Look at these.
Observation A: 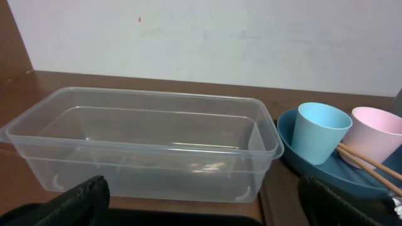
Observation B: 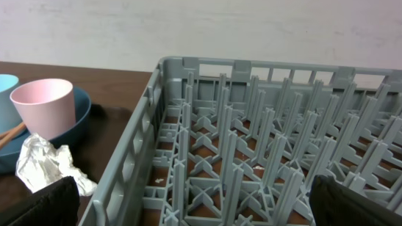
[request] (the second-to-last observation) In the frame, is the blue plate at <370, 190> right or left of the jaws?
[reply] right
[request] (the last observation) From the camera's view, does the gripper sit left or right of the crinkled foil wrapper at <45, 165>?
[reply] right
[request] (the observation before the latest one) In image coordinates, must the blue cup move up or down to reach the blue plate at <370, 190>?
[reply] down
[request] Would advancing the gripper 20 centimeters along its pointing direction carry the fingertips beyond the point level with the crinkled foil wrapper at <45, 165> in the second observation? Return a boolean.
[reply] true
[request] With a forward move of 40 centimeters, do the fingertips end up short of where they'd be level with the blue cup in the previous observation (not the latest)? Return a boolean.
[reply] false
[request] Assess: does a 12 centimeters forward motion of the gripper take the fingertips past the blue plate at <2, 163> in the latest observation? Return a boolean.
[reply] false
